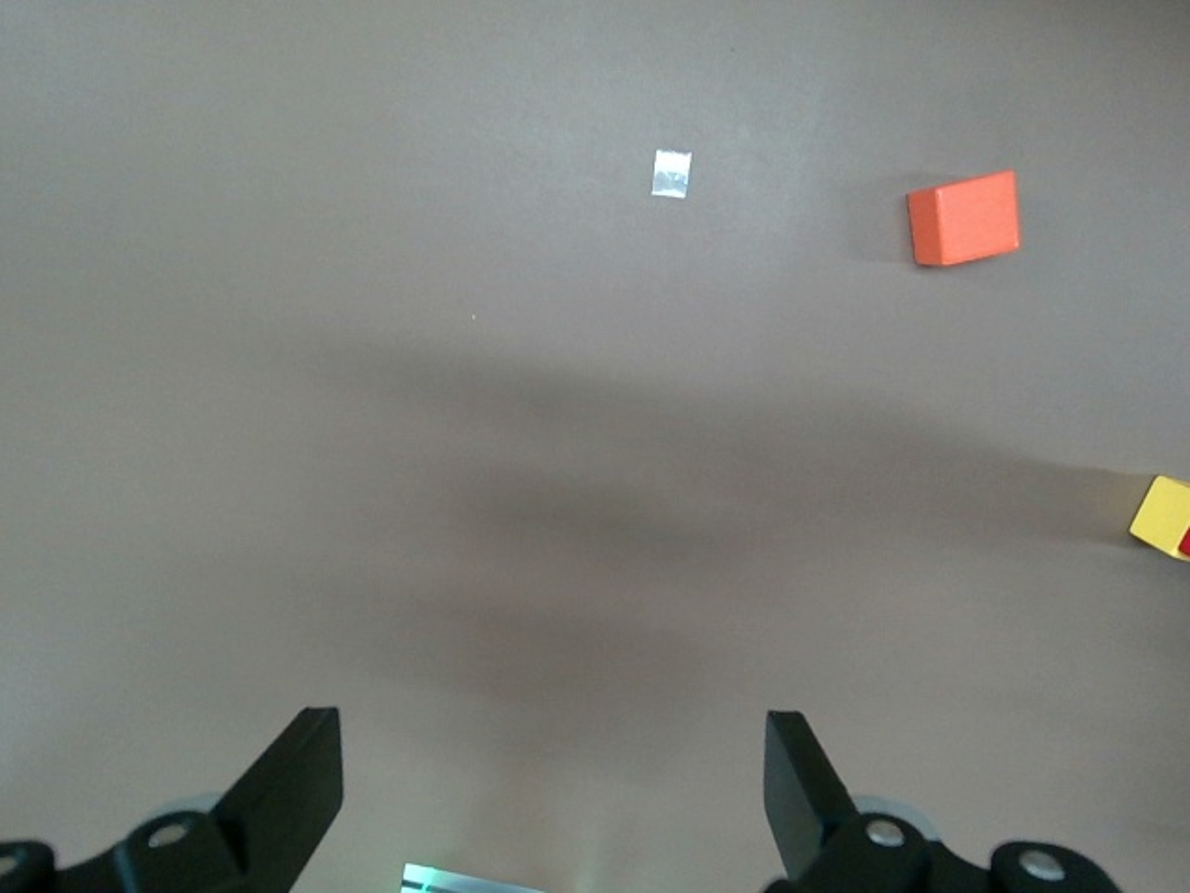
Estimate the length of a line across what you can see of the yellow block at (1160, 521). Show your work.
True size ≈ 5.5 cm
Edge pixels: (1160, 477), (1160, 549)
Size in pixels = 549 − 477 = 72 px
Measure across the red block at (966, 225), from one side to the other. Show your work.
True size ≈ 5.0 cm
Edge pixels: (957, 182), (974, 259)
Size in pixels = √((974 − 957)² + (259 − 182)²) = 79 px
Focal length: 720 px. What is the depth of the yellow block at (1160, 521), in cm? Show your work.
Distance from the camera = focal length × true size / size in pixels = 720 × 5.5 / 72 = 55.0 cm
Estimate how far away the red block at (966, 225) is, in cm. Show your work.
Distance from the camera = focal length × true size / size in pixels = 720 × 5.0 / 79 = 45.6 cm
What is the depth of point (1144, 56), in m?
0.467
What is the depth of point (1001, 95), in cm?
47.7
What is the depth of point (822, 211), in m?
0.502
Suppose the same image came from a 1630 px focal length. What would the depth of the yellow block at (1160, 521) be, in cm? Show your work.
Distance from the camera = focal length × true size / size in pixels = 1630 × 5.5 / 72 = 124.5 cm
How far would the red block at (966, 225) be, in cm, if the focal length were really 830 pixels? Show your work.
Distance from the camera = focal length × true size / size in pixels = 830 × 5.0 / 79 = 52.5 cm
